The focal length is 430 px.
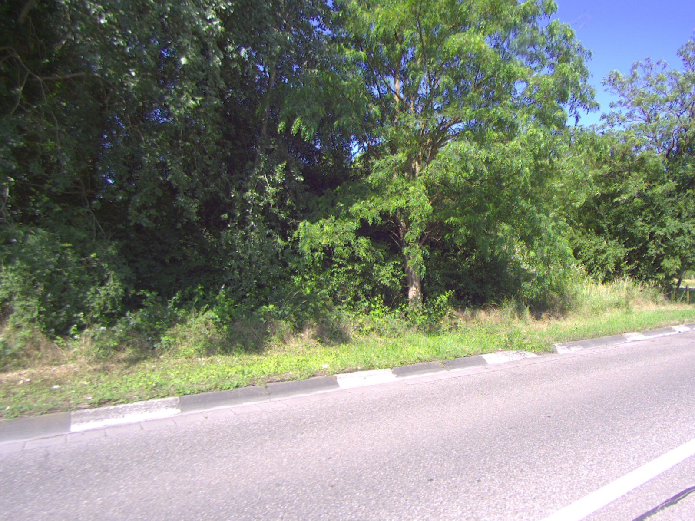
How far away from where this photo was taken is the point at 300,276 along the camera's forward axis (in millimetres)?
12220

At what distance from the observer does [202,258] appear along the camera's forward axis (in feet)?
38.1

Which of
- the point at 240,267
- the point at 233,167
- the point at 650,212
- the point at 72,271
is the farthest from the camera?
the point at 650,212

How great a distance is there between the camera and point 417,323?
12.4 m

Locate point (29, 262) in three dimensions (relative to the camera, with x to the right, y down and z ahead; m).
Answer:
(-5.21, 0.04, 7.15)

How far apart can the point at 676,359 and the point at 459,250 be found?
8989mm

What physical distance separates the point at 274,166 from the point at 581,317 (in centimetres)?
959

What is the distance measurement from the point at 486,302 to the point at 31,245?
12.1 metres

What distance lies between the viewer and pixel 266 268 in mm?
11572

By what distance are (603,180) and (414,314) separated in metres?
15.8

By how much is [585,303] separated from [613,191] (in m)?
11.1

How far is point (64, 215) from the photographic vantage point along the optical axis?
8.73m

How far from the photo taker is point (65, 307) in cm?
756

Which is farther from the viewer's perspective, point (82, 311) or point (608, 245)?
point (608, 245)

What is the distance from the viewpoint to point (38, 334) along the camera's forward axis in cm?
698

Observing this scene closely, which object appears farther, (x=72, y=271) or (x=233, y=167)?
(x=233, y=167)

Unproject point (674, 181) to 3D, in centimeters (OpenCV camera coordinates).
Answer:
(1569, -365, 2013)

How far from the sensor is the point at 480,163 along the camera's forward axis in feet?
31.1

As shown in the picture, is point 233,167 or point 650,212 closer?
point 233,167

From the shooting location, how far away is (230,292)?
35.2 feet

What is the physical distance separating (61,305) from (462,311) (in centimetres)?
975

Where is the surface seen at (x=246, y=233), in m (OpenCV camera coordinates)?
(-2.50, -0.64, 10.68)

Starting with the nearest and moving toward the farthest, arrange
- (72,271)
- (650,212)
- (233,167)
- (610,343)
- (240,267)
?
1. (72,271)
2. (610,343)
3. (240,267)
4. (233,167)
5. (650,212)
